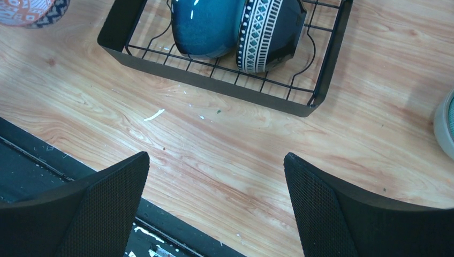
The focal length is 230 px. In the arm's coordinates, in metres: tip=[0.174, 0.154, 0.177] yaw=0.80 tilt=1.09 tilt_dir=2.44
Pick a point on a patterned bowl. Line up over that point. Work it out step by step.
Patterned bowl: pixel (29, 13)
Going straight down, the gripper lands at: (237, 168)
Error right in the image ≈ -0.250 m
Error up in the image ≈ 0.185 m
Image right, in the arm's axes = (cos(yaw), sin(yaw)) = (cos(0.80), sin(0.80)) = (0.697, 0.717)
Image up, in the arm's axes = (-sin(yaw), cos(yaw)) = (-0.717, 0.697)
Move = error right · image right + error up · image up = -0.250 · (0.697, 0.717) + 0.185 · (-0.717, 0.697) = (-0.307, -0.050) m
New position = tip + move = (0.174, 0.154) + (-0.307, -0.050) = (-0.133, 0.104) m
Distance to move = √((-0.307)² + (-0.050)²) = 0.311 m
Lined up before the move (within 0.02 m)? 0.311 ≥ 0.02, so no
